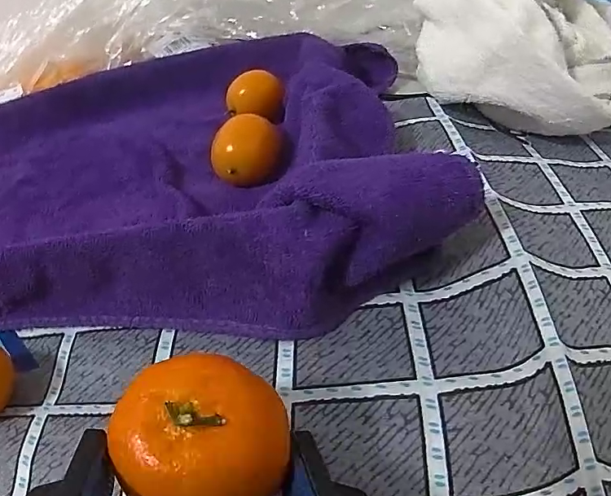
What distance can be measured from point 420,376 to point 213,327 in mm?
71

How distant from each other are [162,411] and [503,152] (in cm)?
20.3

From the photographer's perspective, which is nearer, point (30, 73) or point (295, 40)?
point (295, 40)

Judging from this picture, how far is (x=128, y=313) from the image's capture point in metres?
0.173

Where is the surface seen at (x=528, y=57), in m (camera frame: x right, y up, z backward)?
(0.111, 0.093, -0.215)

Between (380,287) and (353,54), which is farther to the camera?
(353,54)

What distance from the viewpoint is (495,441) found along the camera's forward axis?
0.402 feet

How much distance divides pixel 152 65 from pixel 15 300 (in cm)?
21.0

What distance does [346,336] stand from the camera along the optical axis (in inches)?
6.32

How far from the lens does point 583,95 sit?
21.3 centimetres

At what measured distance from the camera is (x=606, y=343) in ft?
0.449

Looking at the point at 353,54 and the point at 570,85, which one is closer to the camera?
the point at 570,85

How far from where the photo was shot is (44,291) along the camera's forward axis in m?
0.172

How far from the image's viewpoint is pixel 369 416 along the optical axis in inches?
5.33

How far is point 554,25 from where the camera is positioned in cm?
21.4

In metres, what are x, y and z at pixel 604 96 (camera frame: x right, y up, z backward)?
(0.160, 0.083, -0.223)

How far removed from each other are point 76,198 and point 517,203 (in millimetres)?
218
